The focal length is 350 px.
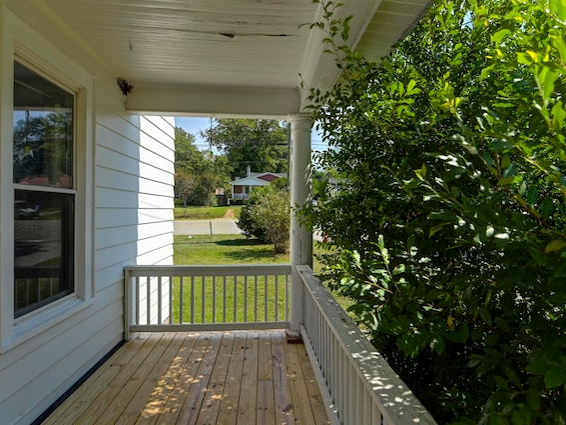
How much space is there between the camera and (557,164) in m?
0.79

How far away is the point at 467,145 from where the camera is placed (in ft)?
2.22

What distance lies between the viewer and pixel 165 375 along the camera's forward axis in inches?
113

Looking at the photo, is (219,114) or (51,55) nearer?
(51,55)

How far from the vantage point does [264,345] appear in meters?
3.47

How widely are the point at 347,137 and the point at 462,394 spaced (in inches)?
50.3

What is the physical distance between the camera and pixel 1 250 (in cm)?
188

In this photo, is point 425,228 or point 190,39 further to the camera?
point 190,39

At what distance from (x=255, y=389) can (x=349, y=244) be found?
1.51 metres

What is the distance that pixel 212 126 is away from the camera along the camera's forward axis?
12.1 metres

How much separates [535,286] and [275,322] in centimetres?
321

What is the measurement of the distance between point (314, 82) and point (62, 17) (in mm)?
1725

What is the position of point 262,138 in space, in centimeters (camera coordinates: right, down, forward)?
(-70, -253, 1182)

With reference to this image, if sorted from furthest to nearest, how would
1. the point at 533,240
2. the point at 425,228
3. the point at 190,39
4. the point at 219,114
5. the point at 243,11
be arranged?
the point at 219,114 → the point at 190,39 → the point at 243,11 → the point at 425,228 → the point at 533,240

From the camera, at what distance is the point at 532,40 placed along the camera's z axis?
67cm

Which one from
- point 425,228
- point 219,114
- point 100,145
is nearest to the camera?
point 425,228

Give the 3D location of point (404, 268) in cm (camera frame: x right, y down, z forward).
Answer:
(41, 19, 115)

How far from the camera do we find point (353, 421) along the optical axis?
1586 millimetres

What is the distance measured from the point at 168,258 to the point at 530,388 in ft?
16.4

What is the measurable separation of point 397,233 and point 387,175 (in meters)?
0.30

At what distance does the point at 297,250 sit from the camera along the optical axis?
11.6ft

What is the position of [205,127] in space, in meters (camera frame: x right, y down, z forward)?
(-2.70, -2.96, 12.15)

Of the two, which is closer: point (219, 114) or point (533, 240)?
point (533, 240)
